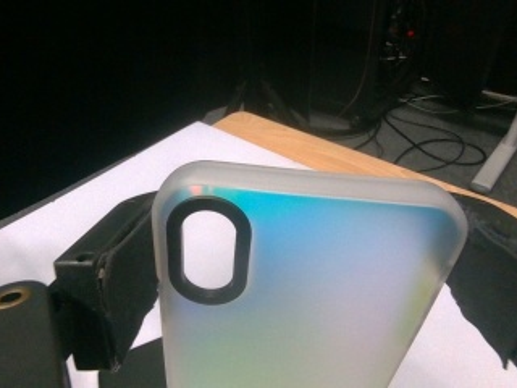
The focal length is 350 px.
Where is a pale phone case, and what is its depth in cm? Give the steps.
Position in the image: (349, 241)
Opposite edges: (159, 274), (446, 274)
Size in the image = 446 - 159 = 287 px
Actual size ≈ 6.5 cm
Depth = focal length × actual size / size in the image = 350 × 6.5 / 287 = 7.9 cm
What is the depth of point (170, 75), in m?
1.301
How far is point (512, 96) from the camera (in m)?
1.739
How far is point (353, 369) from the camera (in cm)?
9.4
